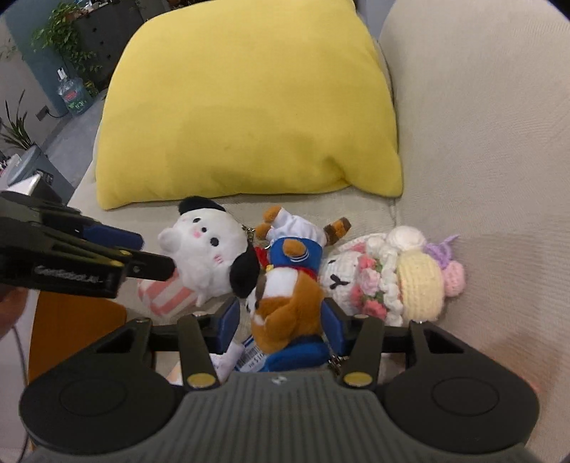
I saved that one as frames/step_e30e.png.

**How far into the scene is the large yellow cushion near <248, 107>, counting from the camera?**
Approximately 22.1 cm.

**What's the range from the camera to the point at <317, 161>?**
Approximately 22.5 cm.

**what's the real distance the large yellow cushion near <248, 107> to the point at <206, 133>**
Approximately 5.0 cm.

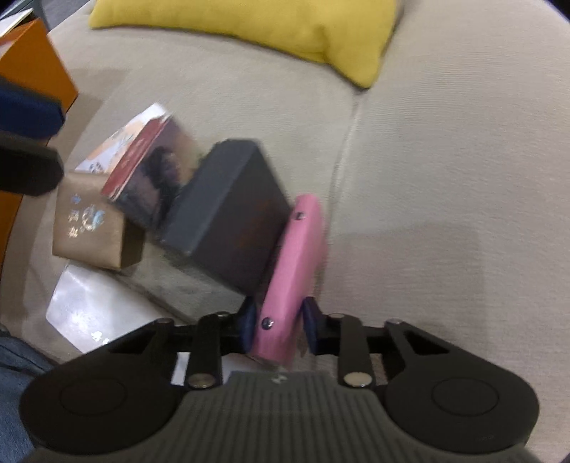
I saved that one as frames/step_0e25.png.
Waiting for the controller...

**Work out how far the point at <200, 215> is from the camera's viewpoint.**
Approximately 12.6 cm.

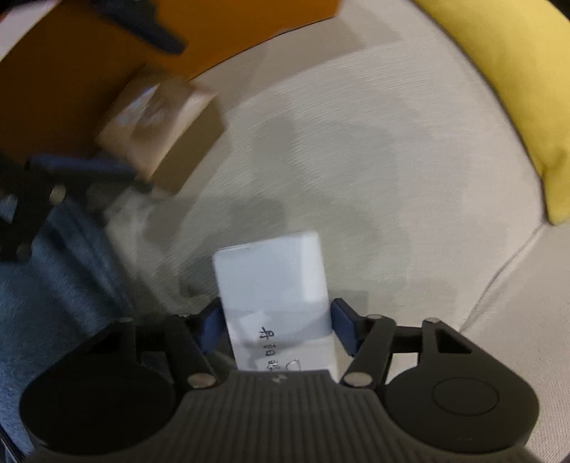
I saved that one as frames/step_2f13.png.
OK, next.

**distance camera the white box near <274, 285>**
Approximately 11.9 cm.

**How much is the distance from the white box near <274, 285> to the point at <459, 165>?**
Approximately 17.1 cm.

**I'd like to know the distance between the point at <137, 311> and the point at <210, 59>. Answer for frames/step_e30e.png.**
Approximately 27.9 cm.

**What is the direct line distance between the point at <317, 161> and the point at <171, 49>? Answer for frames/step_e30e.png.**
Approximately 24.2 cm.

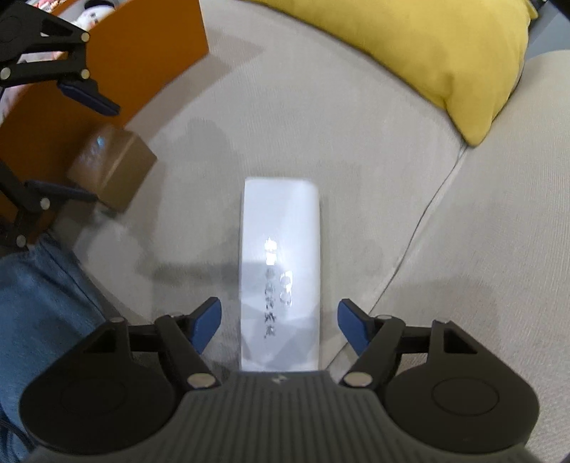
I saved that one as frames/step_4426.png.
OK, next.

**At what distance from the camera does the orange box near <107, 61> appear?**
Approximately 13.7 cm.

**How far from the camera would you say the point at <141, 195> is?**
Approximately 19.6 cm.

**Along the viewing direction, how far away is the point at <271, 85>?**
Approximately 22.4 cm.

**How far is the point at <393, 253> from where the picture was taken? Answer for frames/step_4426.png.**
Approximately 20.3 cm.

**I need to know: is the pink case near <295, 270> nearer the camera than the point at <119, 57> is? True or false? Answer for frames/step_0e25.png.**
True.

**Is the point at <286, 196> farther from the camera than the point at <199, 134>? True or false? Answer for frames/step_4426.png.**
False.

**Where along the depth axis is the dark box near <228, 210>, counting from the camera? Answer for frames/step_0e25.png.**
Approximately 13.3 cm.

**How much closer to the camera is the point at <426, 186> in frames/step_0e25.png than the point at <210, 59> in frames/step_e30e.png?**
6.7 cm.

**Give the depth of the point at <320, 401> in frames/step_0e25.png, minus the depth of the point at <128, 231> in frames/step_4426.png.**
-14.1 cm.

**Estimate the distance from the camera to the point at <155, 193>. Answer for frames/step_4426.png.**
Approximately 19.8 cm.

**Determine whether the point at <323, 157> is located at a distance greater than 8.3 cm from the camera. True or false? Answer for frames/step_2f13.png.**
True.

